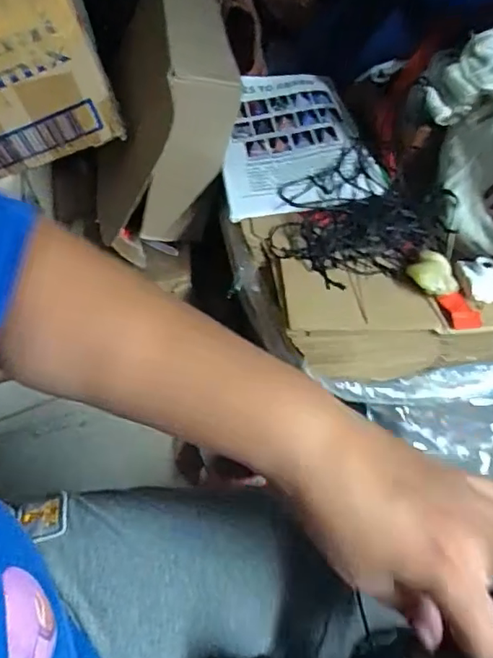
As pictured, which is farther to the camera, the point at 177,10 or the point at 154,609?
the point at 177,10

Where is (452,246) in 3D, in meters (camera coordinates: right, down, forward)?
(0.182, -0.073, 0.481)

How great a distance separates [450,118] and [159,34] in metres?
0.31

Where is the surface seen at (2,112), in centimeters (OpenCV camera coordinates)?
(-20.4, -18.1, 44.9)

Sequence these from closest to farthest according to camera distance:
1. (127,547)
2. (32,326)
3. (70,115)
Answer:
(32,326), (127,547), (70,115)

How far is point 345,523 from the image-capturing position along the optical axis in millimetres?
257

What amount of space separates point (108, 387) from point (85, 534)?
10.2 cm

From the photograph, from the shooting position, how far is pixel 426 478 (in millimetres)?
267

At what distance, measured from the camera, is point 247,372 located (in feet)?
0.94

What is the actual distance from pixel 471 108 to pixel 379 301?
0.19 meters

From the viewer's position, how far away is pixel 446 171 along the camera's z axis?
1.604ft

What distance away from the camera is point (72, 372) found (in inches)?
12.18

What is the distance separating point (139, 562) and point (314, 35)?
3.130 ft

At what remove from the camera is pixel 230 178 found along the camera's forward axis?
1.857 ft

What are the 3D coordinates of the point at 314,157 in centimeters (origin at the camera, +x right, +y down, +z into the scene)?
(7.2, -18.2, 56.8)

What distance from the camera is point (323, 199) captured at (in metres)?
0.53

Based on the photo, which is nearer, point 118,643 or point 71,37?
point 118,643

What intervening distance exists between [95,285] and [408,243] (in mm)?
302

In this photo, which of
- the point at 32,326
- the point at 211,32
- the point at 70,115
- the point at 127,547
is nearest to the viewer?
the point at 32,326

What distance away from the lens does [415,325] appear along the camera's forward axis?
45.2cm

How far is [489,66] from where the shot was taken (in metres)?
0.46

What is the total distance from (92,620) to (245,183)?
0.40 meters

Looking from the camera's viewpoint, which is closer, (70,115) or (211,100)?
(70,115)
